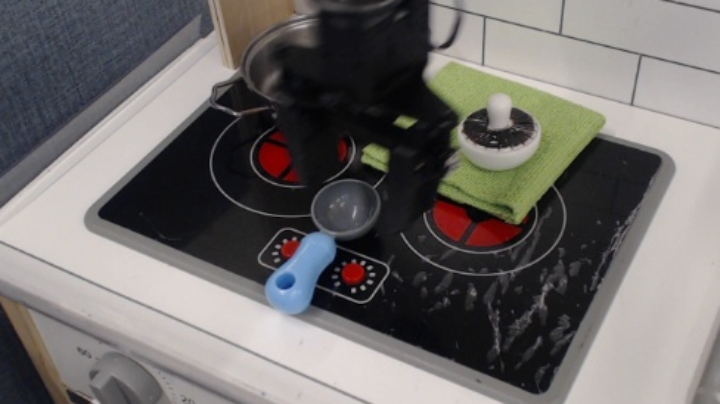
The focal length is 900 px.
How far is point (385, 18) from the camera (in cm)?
37.1
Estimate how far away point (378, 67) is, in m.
0.380
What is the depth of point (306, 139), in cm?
42.7
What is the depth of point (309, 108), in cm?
42.0
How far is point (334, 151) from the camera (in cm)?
45.0
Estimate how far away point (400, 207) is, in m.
0.409
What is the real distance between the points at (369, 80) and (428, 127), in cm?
3.3
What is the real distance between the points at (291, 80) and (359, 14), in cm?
7.5
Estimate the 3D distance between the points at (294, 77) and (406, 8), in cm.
7.1
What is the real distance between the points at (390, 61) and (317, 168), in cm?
8.2
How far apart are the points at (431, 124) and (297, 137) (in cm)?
7.3
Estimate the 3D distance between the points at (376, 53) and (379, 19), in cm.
1.5
